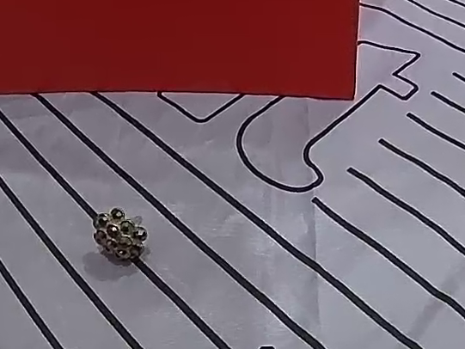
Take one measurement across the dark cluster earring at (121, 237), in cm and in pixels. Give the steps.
Actual size ≈ 1.9 cm
Opposite edges: (93, 220), (144, 252)
Size in pixels = √((144 - 93)² + (252 - 220)²) = 60 px
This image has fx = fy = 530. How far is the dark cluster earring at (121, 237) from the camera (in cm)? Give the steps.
Distance from the camera = focal length · actual size / size in pixels = 530 · 1.9 / 60 = 16.8 cm
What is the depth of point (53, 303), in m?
0.170
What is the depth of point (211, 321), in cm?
15.6
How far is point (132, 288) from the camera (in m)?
0.168
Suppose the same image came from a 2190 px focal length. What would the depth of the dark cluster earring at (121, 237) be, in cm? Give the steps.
Distance from the camera = focal length · actual size / size in pixels = 2190 · 1.9 / 60 = 69.3 cm
